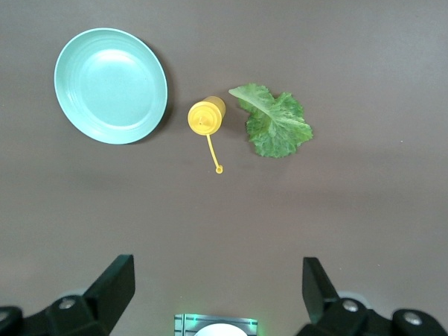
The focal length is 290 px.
Which way do you tap the leaf, left or right in this view, to close the gap between it and the yellow bottle at column 207, row 112? left
Cropping steadily from the left border, which object starts losing pixels first: the yellow bottle at column 207, row 112 or the leaf? the yellow bottle
